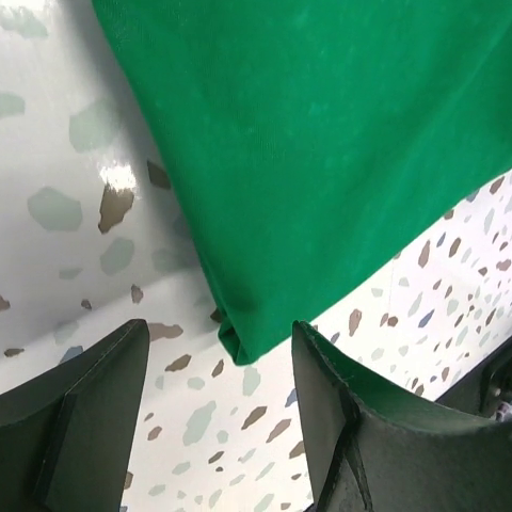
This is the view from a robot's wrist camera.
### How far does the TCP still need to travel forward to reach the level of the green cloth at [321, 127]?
Estimated 0.069 metres.

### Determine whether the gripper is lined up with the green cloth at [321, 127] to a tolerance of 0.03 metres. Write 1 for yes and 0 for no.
0

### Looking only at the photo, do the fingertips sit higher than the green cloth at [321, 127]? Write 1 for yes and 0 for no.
0.

